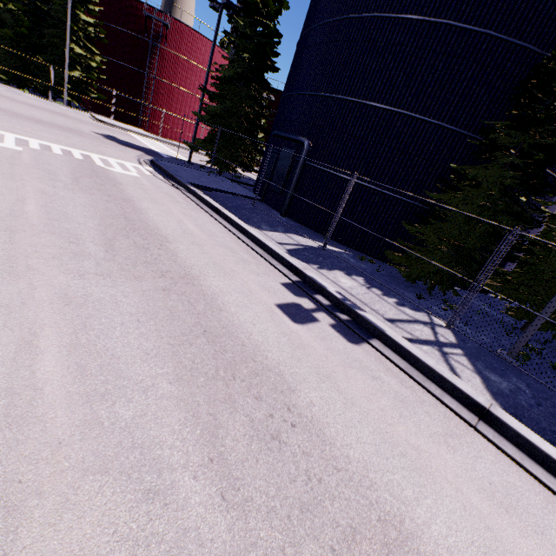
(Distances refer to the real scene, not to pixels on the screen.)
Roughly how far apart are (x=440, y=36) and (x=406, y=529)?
14.9 metres

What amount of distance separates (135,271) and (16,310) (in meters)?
1.95

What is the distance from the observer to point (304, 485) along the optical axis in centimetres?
282

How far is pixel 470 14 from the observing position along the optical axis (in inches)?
399

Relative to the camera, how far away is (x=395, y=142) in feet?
39.2

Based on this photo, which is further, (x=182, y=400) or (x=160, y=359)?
(x=160, y=359)

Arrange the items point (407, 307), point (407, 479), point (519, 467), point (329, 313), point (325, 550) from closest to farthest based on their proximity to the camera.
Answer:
point (325, 550), point (407, 479), point (519, 467), point (329, 313), point (407, 307)

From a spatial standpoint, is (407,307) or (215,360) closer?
(215,360)

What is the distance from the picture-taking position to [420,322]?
8.06 meters

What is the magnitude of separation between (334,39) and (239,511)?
1716 centimetres

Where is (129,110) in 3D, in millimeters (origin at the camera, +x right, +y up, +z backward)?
(-17920, 20115, -33438)

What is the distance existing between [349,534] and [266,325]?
3.16 meters

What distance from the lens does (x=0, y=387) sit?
2656 millimetres

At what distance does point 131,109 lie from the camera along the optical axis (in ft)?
110

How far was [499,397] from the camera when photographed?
596 cm

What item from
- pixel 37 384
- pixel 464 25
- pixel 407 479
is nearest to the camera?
pixel 37 384

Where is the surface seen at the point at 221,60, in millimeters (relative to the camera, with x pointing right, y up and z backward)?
(-7231, 28083, -35875)

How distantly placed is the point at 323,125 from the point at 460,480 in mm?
14130

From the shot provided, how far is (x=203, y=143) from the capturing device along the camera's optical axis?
1933 centimetres

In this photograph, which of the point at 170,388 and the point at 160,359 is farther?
the point at 160,359

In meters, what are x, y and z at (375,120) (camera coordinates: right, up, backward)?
(4.25, 6.86, -12.10)

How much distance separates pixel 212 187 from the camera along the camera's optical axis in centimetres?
1488

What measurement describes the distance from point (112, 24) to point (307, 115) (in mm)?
32118
